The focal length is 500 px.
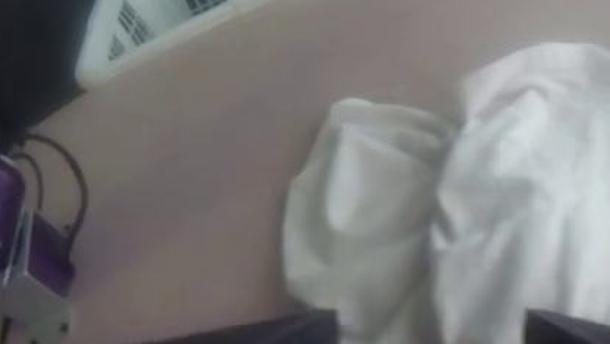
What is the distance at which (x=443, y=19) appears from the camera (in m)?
0.41

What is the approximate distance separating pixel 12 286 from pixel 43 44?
0.66 m

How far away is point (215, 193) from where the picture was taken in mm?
380

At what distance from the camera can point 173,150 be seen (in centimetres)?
43.1

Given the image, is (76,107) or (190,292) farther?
(76,107)

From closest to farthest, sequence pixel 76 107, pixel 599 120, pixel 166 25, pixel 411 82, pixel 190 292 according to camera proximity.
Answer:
pixel 599 120 < pixel 190 292 < pixel 411 82 < pixel 76 107 < pixel 166 25

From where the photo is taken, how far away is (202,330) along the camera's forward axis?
31.0 centimetres

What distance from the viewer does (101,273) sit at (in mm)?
377

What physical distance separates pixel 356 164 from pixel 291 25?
21.4 centimetres

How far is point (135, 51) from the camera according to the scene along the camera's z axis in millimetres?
560

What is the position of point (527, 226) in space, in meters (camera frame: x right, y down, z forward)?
(0.104, 0.026, 0.219)

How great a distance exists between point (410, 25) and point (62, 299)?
371mm

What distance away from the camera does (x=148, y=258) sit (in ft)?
1.20

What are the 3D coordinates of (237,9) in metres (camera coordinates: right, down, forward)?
(-0.081, -0.178, 0.538)

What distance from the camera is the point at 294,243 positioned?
0.32 m

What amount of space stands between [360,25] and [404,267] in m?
0.25

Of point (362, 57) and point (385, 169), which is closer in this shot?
point (385, 169)

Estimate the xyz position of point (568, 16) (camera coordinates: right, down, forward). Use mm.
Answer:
(216, -136, 370)

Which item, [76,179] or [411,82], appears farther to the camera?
[76,179]

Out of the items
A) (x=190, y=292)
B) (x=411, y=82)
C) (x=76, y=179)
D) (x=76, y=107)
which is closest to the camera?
(x=190, y=292)

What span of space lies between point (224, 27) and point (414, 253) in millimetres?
356

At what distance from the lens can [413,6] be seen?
44.2cm

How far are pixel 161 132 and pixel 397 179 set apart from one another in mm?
239
